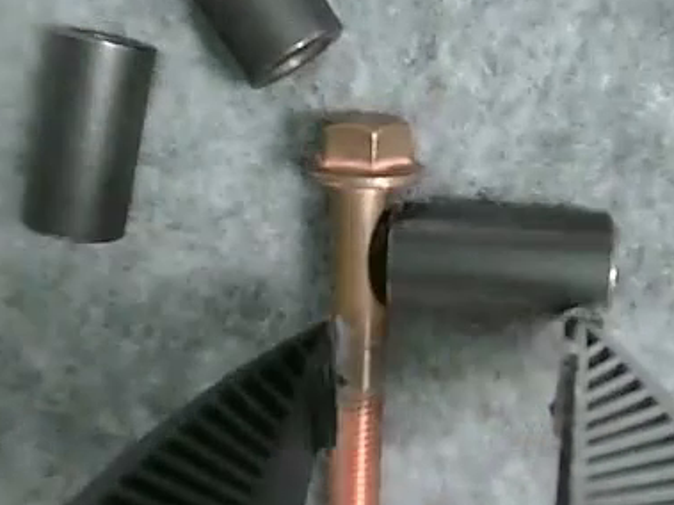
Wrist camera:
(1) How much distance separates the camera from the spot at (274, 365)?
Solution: approx. 11.8 centimetres
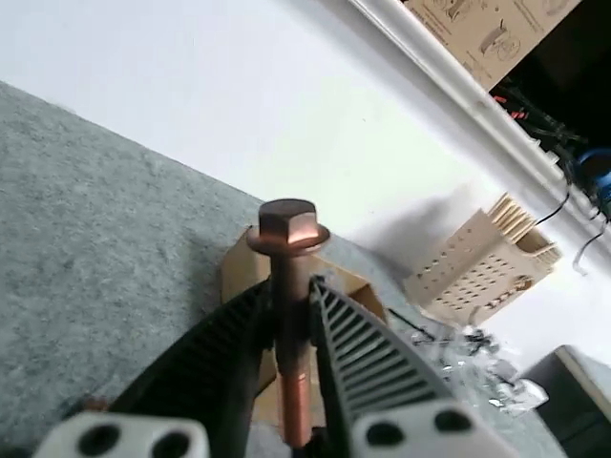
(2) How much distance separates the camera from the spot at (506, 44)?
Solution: approx. 53.2 centimetres
